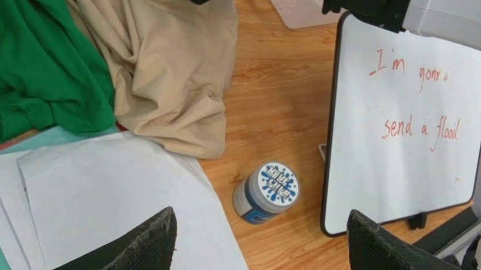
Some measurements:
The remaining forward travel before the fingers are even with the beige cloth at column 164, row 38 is 0.348 m.
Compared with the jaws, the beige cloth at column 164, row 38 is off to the left.
